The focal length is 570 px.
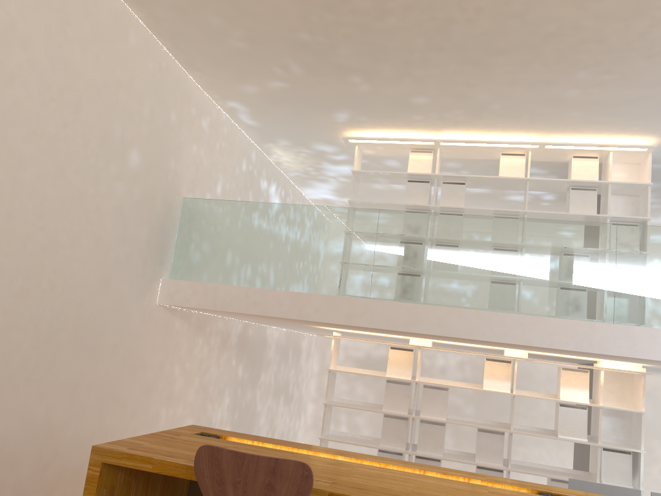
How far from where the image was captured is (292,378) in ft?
29.2

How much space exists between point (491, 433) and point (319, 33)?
156 inches

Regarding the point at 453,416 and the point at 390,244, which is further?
the point at 453,416

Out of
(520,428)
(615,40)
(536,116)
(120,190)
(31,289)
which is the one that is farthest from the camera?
(520,428)

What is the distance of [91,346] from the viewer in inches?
163

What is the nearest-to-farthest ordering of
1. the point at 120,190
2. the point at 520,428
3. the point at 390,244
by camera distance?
the point at 120,190
the point at 390,244
the point at 520,428

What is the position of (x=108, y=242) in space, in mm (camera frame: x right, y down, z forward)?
(-1649, -41, 4246)

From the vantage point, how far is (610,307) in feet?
13.8

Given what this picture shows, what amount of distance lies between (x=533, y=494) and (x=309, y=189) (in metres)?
6.67

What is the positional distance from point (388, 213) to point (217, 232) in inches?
60.4

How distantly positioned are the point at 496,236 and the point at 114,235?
2.94 meters

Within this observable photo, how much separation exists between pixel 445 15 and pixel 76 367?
139 inches

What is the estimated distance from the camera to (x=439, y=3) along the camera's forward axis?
12.5 ft

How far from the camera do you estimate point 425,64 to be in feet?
14.8

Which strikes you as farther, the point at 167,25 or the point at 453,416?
the point at 453,416

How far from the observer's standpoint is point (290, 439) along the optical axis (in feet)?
29.8

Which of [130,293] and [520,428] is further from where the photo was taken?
[520,428]

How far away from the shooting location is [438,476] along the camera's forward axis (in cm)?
229

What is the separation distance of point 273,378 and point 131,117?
4.68 m

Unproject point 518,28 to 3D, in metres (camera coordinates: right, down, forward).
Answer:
(1.29, -1.51, 3.95)

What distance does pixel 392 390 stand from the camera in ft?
18.4

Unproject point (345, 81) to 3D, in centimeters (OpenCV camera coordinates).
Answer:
(13, -143, 493)

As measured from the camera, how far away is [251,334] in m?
7.13
